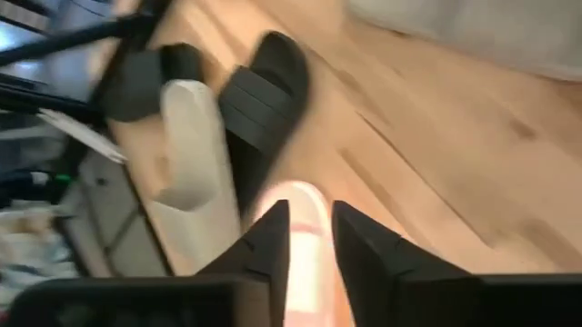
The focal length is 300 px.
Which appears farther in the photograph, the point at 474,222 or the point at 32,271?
the point at 32,271

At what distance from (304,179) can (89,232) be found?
8.376 feet

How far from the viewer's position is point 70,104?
54.7 cm

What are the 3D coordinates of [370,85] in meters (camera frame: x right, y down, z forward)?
(0.084, -0.082, 0.309)

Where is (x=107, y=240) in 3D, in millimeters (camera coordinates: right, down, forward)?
(-1324, 553, 2132)

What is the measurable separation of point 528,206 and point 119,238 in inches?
92.04

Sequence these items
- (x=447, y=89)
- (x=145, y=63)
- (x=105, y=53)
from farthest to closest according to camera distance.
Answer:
(x=105, y=53)
(x=145, y=63)
(x=447, y=89)

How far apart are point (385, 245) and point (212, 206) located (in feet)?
0.887

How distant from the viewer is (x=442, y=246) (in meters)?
0.264

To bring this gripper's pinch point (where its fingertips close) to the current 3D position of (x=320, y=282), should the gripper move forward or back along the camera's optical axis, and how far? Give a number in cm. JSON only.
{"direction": "forward", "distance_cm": 17.5}

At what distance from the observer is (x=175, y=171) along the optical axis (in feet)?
1.166

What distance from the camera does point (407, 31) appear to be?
11.48 inches

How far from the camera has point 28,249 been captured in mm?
2043

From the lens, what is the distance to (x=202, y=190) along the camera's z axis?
330mm

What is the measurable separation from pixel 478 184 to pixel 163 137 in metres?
0.456

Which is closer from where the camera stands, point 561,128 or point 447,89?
point 561,128

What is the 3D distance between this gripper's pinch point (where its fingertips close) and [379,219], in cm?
20.6

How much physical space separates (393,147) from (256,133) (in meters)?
0.140

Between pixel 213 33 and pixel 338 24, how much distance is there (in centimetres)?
21.1

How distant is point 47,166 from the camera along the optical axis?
66.8 centimetres

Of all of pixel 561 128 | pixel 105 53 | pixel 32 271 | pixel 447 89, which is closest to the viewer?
pixel 561 128

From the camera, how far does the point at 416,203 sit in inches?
10.94

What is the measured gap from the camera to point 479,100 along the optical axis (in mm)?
255

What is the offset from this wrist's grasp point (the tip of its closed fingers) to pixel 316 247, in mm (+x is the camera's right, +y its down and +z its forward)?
(15, 63, 179)

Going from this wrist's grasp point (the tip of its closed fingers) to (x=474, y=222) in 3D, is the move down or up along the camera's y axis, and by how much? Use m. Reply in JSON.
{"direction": "down", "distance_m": 0.031}

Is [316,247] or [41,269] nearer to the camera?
[316,247]

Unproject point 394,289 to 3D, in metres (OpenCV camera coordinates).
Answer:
(0.021, 0.025, 0.060)
